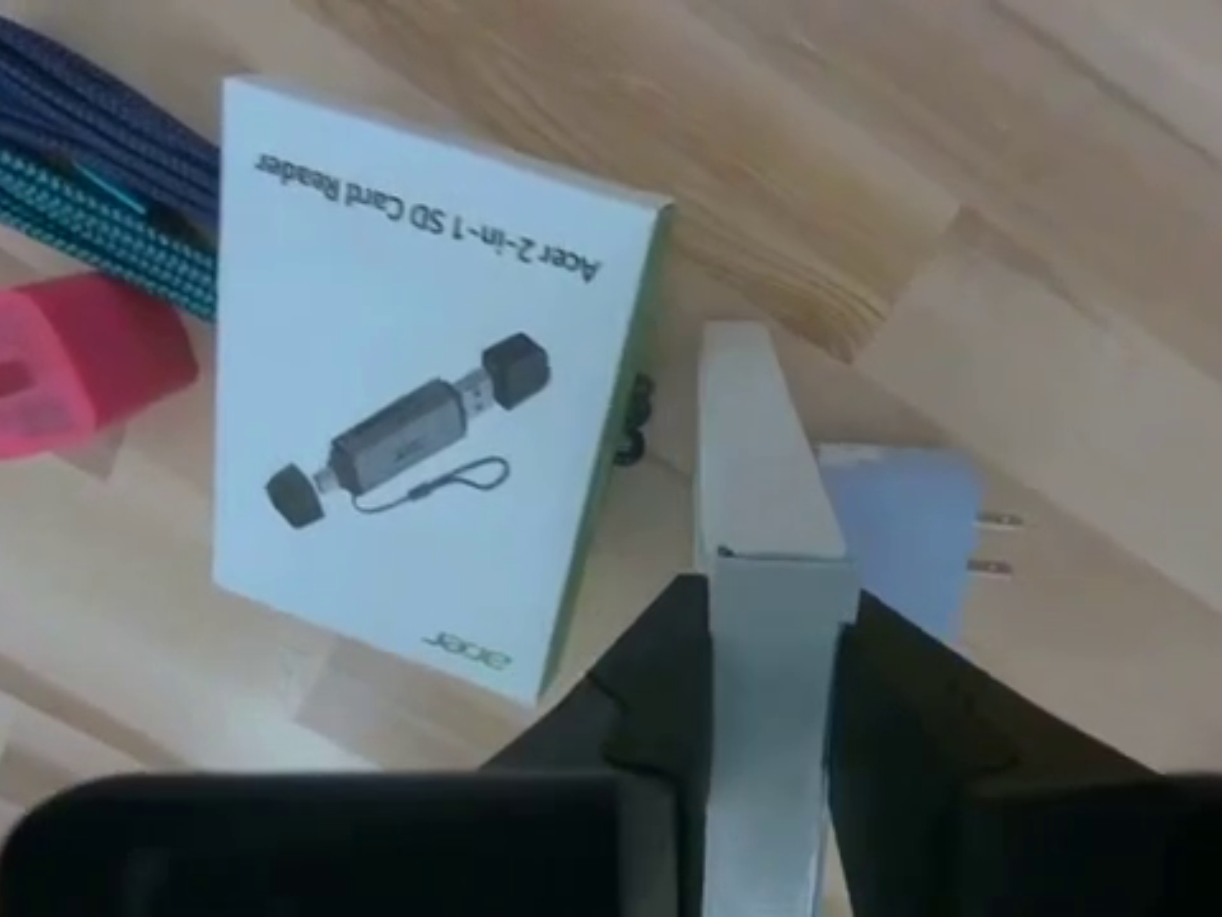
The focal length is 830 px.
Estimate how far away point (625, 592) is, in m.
0.220
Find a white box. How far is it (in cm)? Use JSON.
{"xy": [418, 250], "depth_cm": 15.1}
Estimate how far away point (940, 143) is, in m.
0.174
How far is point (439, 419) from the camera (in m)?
0.163
